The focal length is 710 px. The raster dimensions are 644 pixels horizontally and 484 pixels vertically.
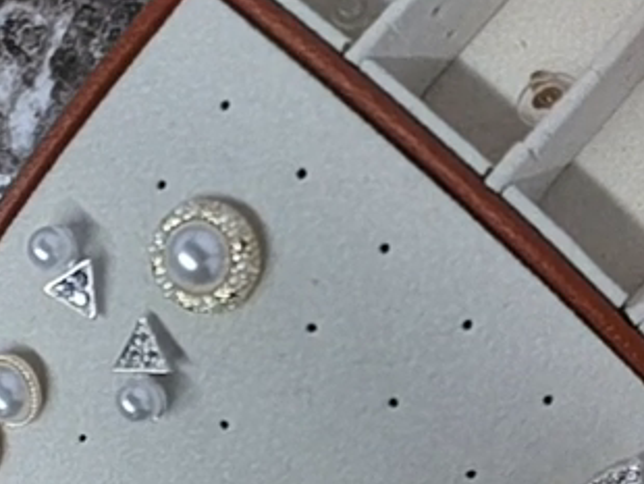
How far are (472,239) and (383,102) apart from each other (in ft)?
0.07

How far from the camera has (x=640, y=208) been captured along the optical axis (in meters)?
0.10

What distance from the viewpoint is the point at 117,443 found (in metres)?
0.10

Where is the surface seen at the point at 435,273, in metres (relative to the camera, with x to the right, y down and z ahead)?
(0.014, 0.004, 0.089)

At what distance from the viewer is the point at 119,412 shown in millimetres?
92

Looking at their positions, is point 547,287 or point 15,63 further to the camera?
point 15,63

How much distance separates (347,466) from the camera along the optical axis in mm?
92

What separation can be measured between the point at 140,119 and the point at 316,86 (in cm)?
2.6

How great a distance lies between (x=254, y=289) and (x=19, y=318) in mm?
39

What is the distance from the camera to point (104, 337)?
0.10m

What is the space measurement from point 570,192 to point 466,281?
0.092 ft

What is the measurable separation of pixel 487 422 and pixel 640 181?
45 millimetres

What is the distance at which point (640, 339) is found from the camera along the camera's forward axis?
3.33 inches

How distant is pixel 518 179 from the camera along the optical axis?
0.298 ft

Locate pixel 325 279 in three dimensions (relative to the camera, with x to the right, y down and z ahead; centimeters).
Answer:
(0.0, 0.5, 9.2)

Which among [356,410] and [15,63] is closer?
[356,410]

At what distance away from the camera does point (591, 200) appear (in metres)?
0.10

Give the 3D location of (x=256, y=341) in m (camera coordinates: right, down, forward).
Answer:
(-0.009, 0.013, 0.094)

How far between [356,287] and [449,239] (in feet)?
0.04

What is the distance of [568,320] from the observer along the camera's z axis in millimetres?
86

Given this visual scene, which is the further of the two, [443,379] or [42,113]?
[42,113]
